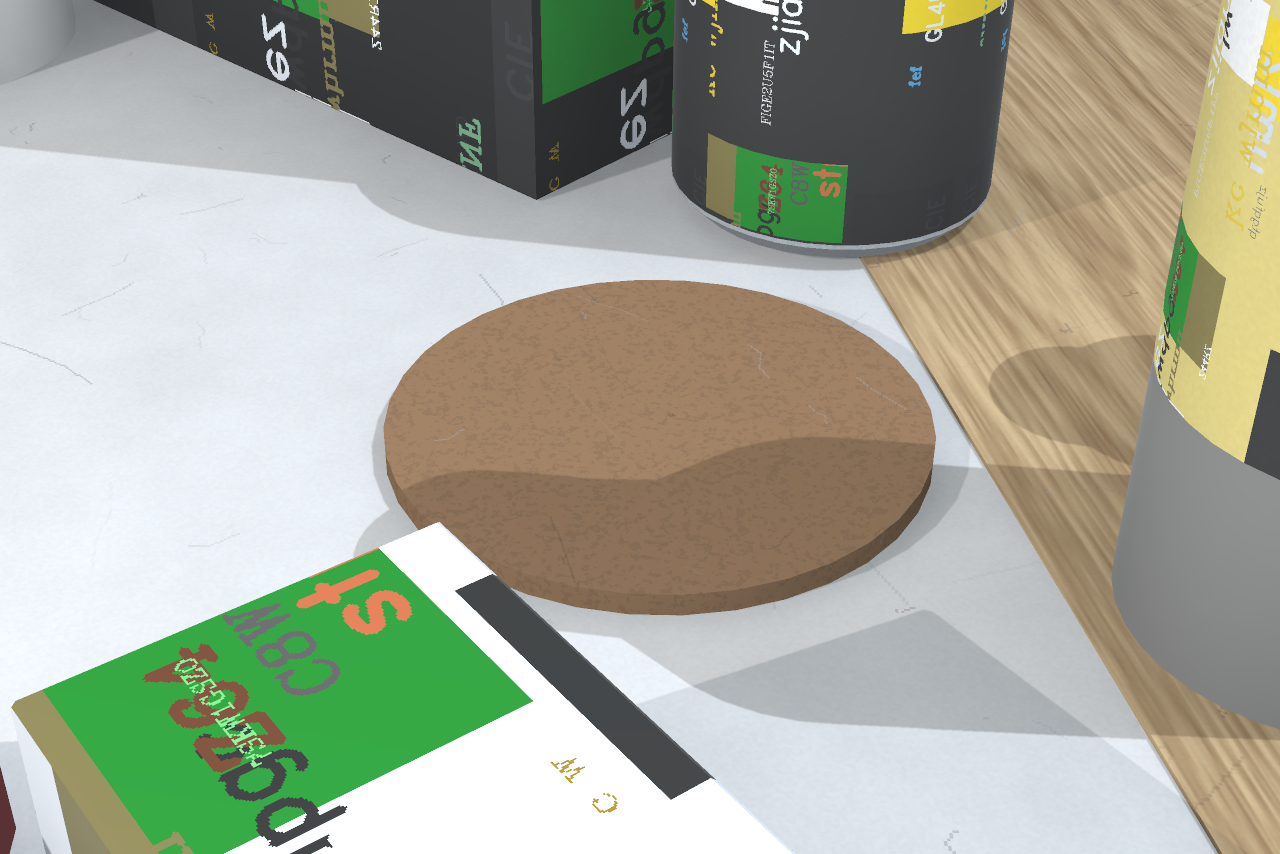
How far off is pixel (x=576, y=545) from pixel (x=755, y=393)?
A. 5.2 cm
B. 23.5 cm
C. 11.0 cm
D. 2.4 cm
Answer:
A
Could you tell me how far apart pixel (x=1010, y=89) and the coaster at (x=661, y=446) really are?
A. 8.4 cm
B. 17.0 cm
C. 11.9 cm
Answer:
B
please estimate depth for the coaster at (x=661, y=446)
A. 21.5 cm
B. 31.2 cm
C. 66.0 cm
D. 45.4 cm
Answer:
B
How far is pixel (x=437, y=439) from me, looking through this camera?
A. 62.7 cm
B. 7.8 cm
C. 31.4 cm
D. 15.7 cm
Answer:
C
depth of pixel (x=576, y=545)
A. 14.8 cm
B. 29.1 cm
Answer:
B
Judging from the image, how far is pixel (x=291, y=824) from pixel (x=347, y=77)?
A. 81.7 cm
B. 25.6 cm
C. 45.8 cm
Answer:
B
